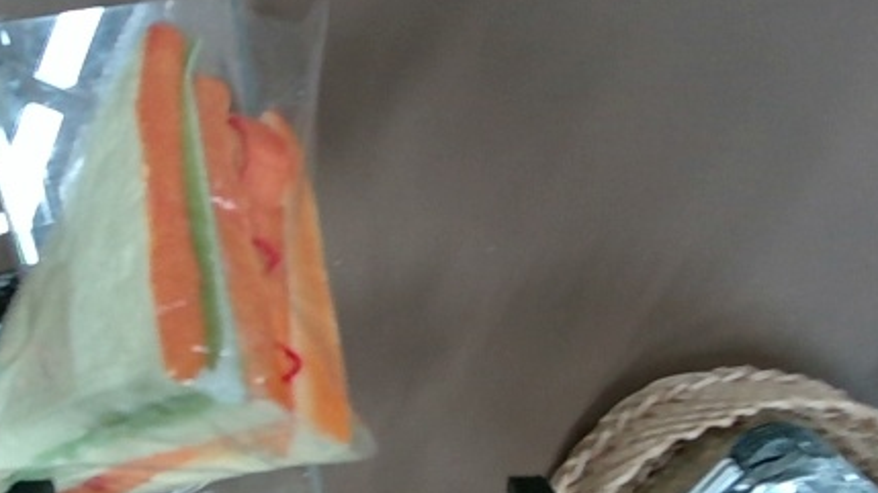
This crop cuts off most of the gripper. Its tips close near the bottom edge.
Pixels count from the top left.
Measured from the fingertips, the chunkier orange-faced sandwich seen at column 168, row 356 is thirty-nine millimetres away.
